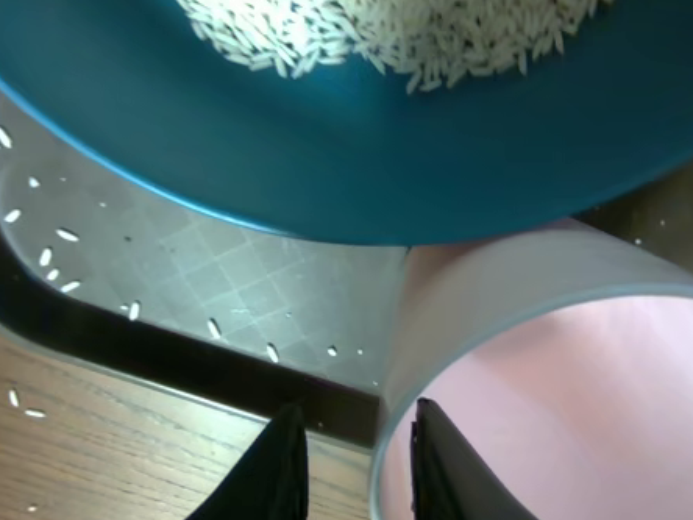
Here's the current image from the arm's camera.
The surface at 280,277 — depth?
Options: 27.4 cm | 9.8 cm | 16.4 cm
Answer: 16.4 cm
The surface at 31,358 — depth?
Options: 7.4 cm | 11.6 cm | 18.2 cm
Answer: 18.2 cm
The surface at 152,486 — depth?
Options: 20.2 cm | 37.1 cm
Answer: 20.2 cm
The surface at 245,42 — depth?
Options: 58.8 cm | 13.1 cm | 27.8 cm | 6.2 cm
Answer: 13.1 cm
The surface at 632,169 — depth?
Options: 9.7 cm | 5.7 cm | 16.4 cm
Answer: 9.7 cm
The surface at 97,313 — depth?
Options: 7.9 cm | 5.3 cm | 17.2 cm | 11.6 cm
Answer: 17.2 cm
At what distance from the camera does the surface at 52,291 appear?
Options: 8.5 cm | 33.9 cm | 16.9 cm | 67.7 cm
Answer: 16.9 cm
